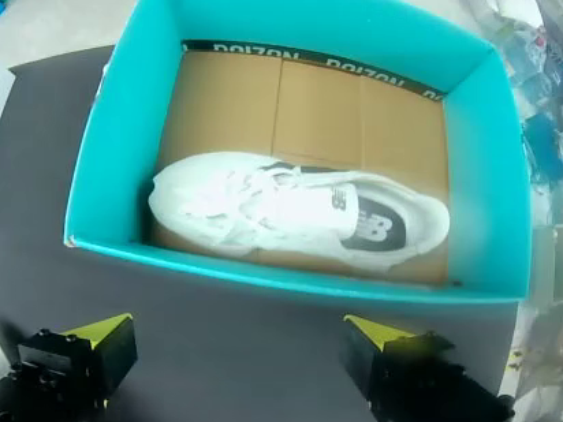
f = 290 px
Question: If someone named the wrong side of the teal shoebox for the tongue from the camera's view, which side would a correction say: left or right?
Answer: Right

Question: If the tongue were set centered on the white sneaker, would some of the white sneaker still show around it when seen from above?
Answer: Yes

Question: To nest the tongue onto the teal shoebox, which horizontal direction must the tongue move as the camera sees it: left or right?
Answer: Left

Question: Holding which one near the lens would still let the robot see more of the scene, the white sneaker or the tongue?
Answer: The tongue

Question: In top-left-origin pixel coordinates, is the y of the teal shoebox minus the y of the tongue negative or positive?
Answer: Negative

